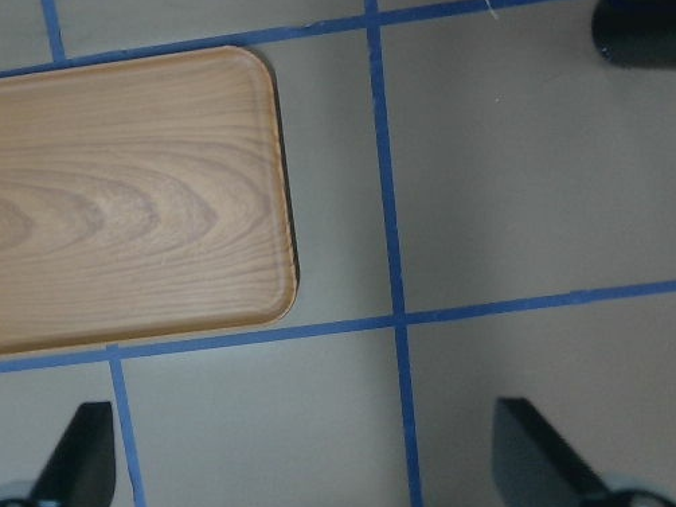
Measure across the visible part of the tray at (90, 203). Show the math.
Real size ≈ 22.6 cm
Opposite edges: (74, 69), (108, 341)
Size in the image = √((108 − 74)² + (341 − 69)²) = 274 px
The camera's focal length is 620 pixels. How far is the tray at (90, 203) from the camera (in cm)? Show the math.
Distance from the camera = focal length × real size ÷ size in the image = 620 × 22.6 ÷ 274 = 51.1 cm
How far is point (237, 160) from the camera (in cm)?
49.3
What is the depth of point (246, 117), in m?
0.486
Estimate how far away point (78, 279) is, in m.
0.516
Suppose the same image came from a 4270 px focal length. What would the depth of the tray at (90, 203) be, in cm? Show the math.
Distance from the camera = focal length × real size ÷ size in the image = 4270 × 22.6 ÷ 274 = 352.2 cm
